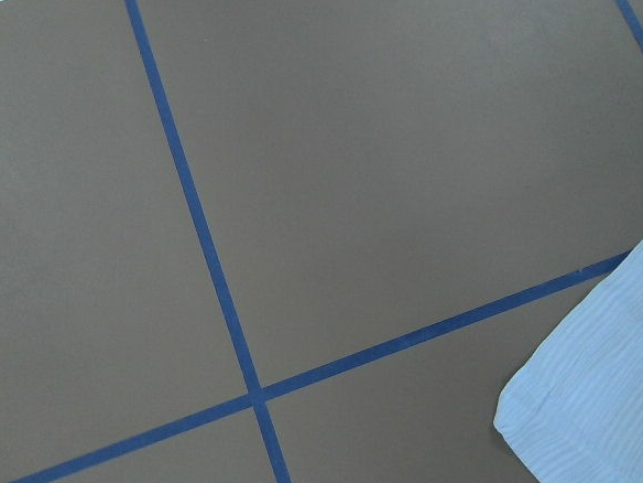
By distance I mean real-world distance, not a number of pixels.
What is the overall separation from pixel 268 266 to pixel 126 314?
0.117 meters

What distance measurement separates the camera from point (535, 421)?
375 mm

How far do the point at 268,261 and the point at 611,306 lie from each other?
0.875 ft

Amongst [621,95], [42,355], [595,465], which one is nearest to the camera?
[595,465]

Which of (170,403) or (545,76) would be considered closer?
(170,403)

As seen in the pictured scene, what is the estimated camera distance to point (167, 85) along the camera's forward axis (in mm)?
438

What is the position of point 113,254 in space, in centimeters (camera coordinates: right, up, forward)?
(-16.6, -1.0, 40.9)

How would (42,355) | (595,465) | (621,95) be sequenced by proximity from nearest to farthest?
1. (595,465)
2. (42,355)
3. (621,95)

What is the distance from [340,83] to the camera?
43.5 centimetres

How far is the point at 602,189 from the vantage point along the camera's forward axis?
1.350 ft

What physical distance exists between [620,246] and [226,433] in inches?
13.25

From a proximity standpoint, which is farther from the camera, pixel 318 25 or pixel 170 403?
pixel 318 25

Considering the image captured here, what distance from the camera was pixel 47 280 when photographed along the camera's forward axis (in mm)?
406

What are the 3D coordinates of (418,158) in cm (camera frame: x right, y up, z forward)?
(8.0, 6.8, 42.0)

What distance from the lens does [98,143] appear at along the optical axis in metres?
0.428

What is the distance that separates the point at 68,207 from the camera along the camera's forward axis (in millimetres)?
418

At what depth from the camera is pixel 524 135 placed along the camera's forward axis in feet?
1.385

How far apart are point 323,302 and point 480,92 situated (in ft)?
0.720

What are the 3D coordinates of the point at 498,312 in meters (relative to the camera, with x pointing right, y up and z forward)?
(0.136, -0.055, 0.394)

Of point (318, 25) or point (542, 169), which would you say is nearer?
point (542, 169)

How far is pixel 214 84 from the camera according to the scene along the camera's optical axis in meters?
0.437

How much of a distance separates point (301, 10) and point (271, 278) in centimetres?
23.6

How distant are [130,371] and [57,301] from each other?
0.267 ft
